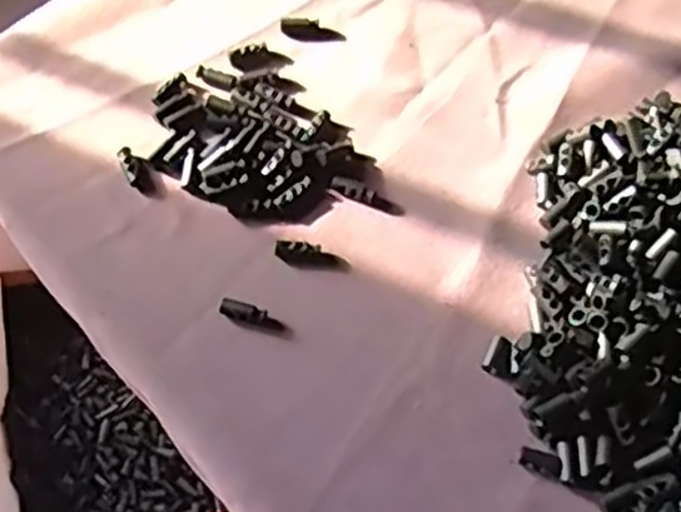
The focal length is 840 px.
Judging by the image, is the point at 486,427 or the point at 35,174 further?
the point at 35,174

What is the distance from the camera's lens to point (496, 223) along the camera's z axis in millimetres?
455

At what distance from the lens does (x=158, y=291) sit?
436 mm

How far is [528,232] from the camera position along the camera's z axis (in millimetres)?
451

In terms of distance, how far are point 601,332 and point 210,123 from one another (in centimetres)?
23.5

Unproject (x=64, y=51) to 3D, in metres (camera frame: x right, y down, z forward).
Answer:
(-0.167, -0.124, 0.500)

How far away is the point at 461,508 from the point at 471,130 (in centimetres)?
20.7

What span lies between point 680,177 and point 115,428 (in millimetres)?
610

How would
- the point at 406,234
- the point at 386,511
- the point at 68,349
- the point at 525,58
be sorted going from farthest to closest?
1. the point at 68,349
2. the point at 525,58
3. the point at 406,234
4. the point at 386,511

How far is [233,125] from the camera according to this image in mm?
472

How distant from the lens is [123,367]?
1.384ft

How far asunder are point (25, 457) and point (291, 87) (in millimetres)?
543

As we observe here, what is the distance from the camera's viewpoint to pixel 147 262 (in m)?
0.45

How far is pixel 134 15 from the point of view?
0.52 meters

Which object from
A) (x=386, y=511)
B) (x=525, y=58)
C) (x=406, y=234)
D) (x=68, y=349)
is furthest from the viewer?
(x=68, y=349)

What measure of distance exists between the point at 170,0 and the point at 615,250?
0.995 ft

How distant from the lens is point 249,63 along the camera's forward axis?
1.614ft

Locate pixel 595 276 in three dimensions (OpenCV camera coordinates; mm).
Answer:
(126, 10, 426)

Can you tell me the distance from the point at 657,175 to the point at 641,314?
0.08 m

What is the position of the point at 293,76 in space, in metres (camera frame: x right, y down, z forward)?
(-0.028, -0.105, 0.492)

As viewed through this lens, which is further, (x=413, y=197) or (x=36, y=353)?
(x=36, y=353)

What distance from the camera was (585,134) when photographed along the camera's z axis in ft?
1.49
